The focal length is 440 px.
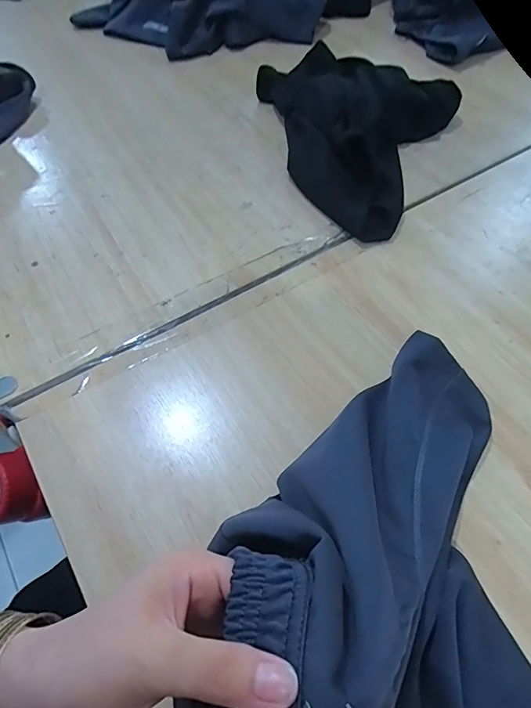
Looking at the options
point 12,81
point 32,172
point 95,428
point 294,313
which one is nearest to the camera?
point 95,428

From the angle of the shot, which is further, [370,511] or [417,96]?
[417,96]

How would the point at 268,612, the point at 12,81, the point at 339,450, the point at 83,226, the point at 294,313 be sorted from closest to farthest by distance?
the point at 268,612 < the point at 339,450 < the point at 294,313 < the point at 83,226 < the point at 12,81

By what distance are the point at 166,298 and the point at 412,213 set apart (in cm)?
33.0

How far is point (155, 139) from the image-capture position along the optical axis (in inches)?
25.25

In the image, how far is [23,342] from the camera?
0.454 metres

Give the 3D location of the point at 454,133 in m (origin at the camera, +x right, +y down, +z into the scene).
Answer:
(0.283, -0.330, 0.652)

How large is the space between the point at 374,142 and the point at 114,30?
1.896 ft

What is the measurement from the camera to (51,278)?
0.497m

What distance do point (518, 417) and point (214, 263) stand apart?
35.7cm

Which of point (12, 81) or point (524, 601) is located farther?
point (12, 81)

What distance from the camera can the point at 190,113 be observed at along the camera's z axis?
698 mm

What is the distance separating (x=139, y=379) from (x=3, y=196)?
354mm

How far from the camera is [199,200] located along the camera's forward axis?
22.55 inches

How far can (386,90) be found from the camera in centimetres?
63.6

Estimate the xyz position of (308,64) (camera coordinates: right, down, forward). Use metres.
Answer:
(0.073, -0.494, 0.745)

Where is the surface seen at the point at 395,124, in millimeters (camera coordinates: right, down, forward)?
(181, -320, 607)

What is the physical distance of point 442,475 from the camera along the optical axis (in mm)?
344

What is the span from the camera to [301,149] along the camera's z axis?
23.61 inches

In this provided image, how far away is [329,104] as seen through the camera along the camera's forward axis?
1.953 feet

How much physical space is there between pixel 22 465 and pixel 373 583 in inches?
17.14

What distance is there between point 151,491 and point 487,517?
0.284 meters

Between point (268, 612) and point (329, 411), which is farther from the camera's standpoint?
point (329, 411)
